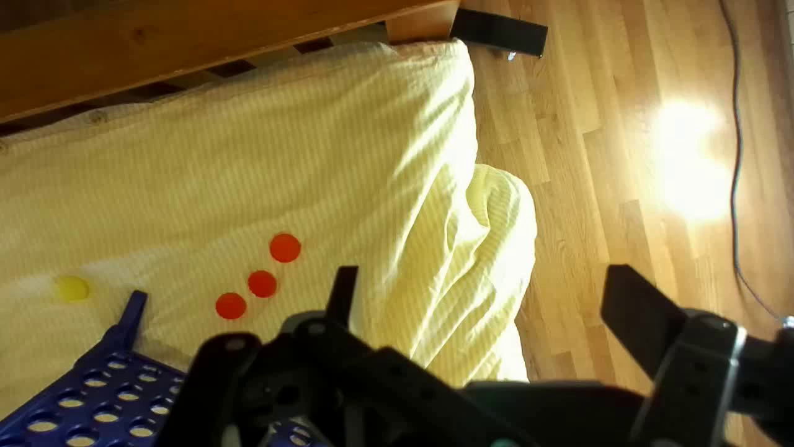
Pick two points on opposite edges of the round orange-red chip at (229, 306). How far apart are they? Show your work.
True span ≈ 3.5 cm
Edge pixels: (215, 306), (245, 306)
Span in the image = 245 − 215 = 30 px
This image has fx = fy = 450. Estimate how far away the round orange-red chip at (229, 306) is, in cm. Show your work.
Depth = focal length × true span ÷ span in the image = 450 × 3.5 ÷ 30 = 52.5 cm
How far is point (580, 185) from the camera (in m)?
1.301
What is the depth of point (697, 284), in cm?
133.7
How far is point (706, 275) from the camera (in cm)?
133.2
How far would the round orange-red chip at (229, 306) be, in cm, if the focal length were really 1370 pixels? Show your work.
Depth = focal length × true span ÷ span in the image = 1370 × 3.5 ÷ 30 = 159.8 cm
